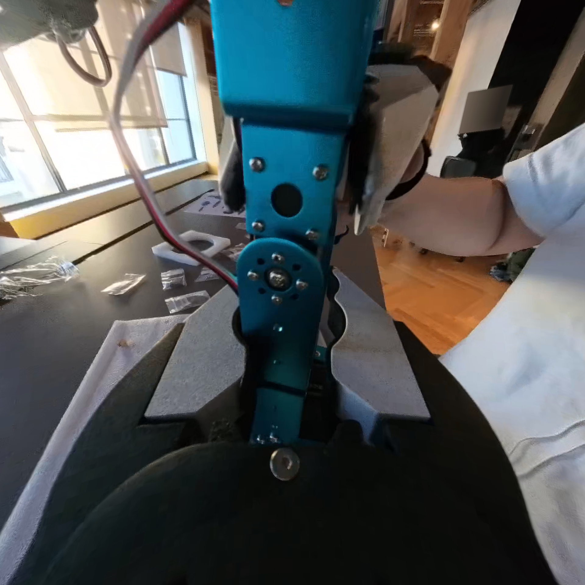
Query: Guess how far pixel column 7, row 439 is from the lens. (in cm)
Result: 22.2 centimetres
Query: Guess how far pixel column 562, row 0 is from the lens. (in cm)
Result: 322.0 centimetres
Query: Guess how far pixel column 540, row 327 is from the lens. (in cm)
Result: 20.5 centimetres
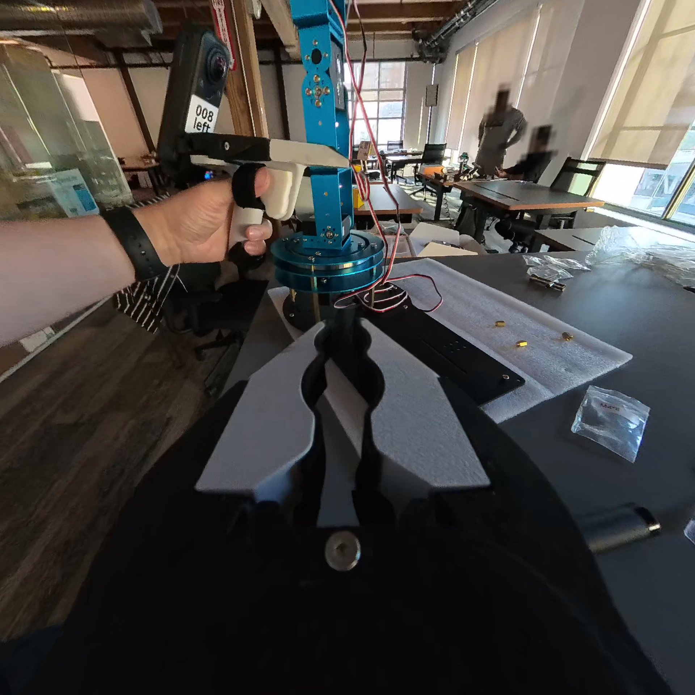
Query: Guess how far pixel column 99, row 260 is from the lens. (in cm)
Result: 24.0 centimetres
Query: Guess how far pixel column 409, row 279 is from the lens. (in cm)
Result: 43.1 centimetres
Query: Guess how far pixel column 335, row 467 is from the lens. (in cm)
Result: 19.7 centimetres
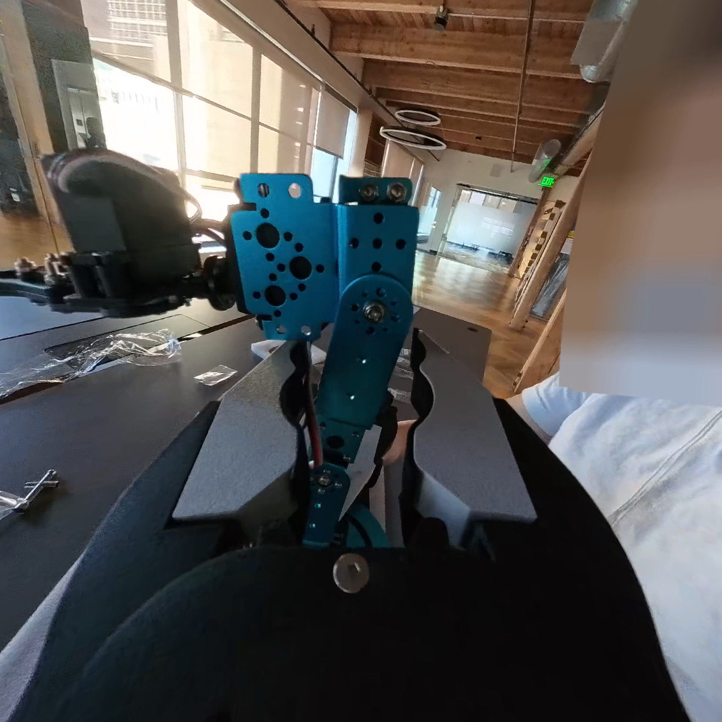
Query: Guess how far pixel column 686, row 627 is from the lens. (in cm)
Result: 18.1 centimetres
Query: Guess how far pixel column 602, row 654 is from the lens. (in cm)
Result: 4.4 centimetres
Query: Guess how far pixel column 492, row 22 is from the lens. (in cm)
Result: 363.0 centimetres
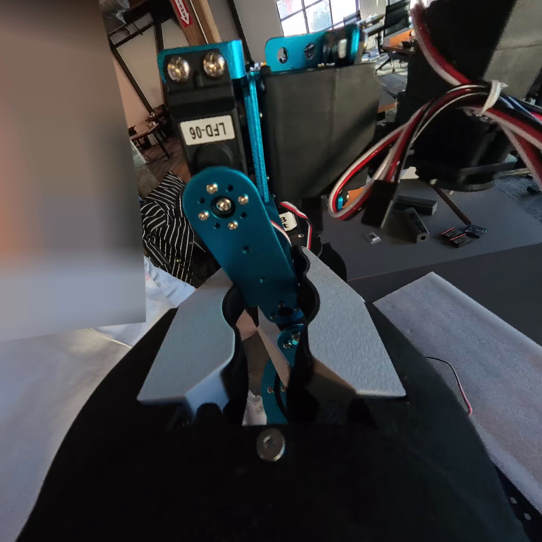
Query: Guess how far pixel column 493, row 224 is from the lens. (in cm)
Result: 81.8 centimetres
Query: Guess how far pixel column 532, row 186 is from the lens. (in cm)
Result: 171.7 centimetres
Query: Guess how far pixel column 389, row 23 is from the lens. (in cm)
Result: 460.0 centimetres
